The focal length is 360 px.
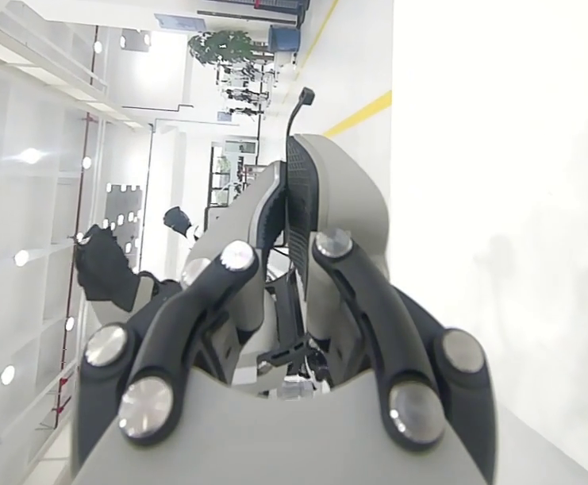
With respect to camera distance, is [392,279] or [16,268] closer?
[392,279]

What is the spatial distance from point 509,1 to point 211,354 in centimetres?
41.5

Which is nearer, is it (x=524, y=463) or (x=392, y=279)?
(x=392, y=279)

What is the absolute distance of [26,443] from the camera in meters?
6.350

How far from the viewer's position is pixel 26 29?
4.684 m

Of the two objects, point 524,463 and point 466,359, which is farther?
point 524,463

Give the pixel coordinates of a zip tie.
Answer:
(307, 96)

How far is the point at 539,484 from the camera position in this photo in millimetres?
1260

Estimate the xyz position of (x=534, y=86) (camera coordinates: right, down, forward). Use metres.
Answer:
(0.214, -0.140, 0.295)

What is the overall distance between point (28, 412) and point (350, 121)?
272.10 inches

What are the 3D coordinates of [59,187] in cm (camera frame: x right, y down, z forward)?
(-430.3, -103.8, 626.0)

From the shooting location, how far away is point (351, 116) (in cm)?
288.1

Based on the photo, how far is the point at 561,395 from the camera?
306 mm

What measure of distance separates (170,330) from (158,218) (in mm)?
7540

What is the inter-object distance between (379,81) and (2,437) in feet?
23.723

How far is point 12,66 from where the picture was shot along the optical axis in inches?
193.49

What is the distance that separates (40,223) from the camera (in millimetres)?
5885

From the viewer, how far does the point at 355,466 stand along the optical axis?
0.063 meters
